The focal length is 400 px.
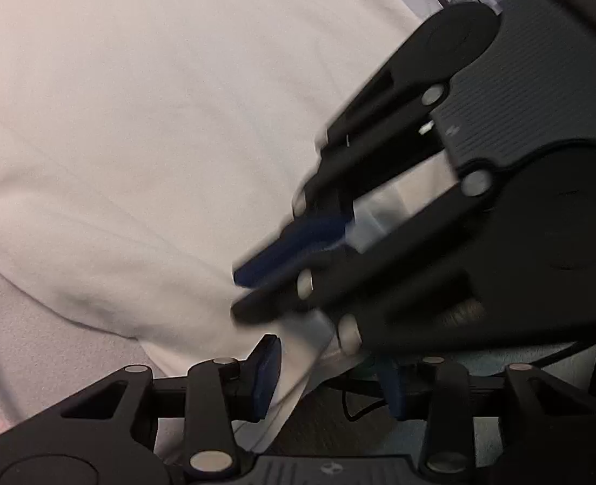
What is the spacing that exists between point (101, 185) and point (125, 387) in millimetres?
115

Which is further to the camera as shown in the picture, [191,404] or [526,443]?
[191,404]

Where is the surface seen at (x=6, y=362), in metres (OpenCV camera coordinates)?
(-0.123, 0.048, 0.132)

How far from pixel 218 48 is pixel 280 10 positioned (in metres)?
0.064

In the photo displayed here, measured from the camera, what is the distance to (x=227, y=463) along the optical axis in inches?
2.41

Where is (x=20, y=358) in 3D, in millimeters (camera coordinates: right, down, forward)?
(-116, 47, 135)

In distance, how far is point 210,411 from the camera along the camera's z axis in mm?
79

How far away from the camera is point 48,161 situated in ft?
0.542

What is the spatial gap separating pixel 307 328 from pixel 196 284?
0.051 meters

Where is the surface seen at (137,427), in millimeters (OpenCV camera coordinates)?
(-34, 38, 73)

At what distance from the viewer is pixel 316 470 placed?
6.0cm

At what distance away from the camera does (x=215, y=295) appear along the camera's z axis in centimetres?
17.0

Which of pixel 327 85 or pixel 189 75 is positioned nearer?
pixel 189 75

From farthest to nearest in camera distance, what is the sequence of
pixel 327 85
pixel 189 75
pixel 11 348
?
pixel 327 85 > pixel 189 75 > pixel 11 348

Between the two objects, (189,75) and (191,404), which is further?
(189,75)

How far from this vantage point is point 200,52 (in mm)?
215

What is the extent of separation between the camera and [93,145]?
17.6 centimetres

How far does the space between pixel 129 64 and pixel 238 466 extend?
20.9cm

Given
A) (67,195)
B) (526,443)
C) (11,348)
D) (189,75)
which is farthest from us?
(189,75)

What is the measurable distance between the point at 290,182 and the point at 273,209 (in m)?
0.019

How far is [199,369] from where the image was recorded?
0.099 m

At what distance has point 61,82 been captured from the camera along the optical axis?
180 millimetres
